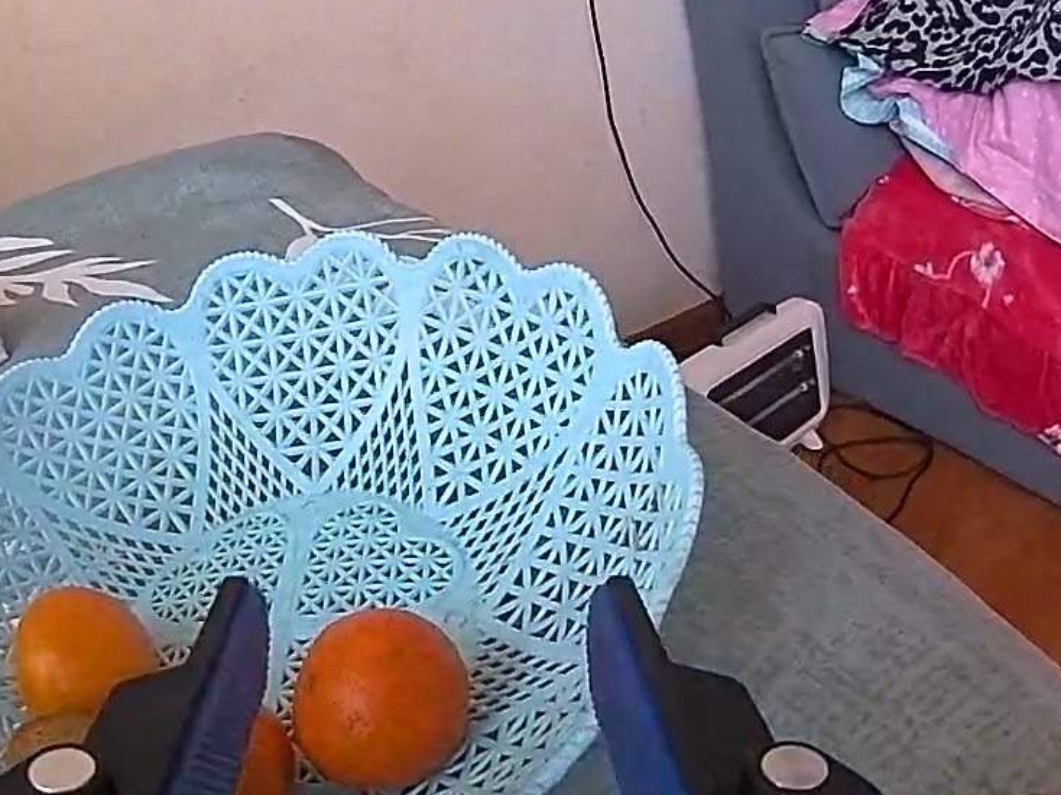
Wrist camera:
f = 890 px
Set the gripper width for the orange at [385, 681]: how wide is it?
Roughly 3.5 cm
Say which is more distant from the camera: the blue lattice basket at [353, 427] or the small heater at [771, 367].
The small heater
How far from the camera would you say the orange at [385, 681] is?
Roughly 16.5 cm
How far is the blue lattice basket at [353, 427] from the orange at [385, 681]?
Roughly 11.4 cm
